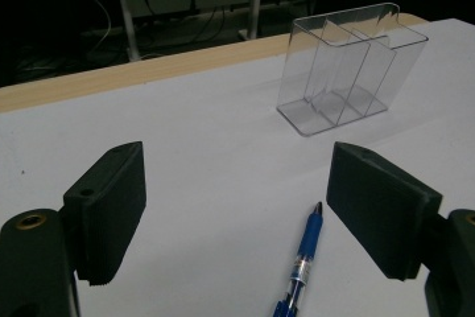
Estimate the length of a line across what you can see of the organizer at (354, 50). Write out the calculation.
True span ≈ 13.7 cm
Edges: (282, 81), (417, 56)
Apparent span = √((417 − 282)² + (81 − 56)²) = 137 px
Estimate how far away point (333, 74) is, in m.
0.261
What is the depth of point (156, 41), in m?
1.805
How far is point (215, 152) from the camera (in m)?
0.289
